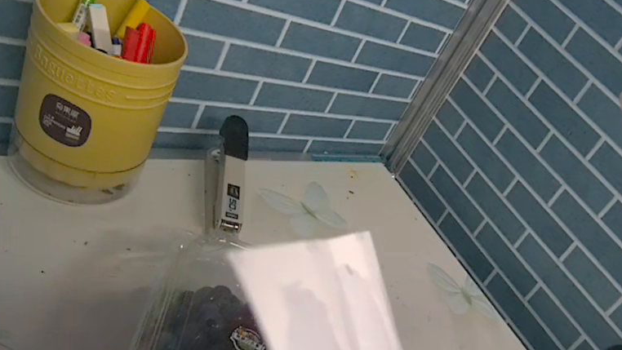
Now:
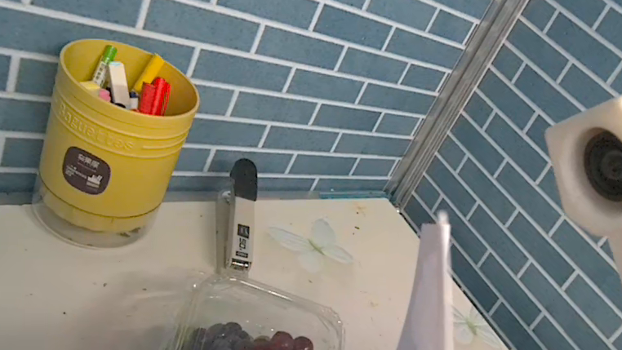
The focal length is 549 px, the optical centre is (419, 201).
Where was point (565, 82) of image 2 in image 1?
[571, 47]
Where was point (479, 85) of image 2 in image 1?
[481, 47]
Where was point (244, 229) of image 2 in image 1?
[234, 189]
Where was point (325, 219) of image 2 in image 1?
[318, 182]
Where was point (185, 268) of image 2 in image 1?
[172, 228]
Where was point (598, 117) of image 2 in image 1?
moved
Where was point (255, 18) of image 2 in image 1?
out of view
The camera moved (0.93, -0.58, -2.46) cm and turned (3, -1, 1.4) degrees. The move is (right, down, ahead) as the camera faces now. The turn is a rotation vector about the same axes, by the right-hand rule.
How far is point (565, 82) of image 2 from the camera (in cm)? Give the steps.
Same point in image 1: (571, 47)
Lens distortion: small, but non-square pixels can throw off triangulation
Depth by eye ≈ 79.6 cm
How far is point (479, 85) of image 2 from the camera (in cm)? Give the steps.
Same point in image 1: (481, 47)
Lens distortion: small, but non-square pixels can throw off triangulation
Depth by eye ≈ 88.5 cm
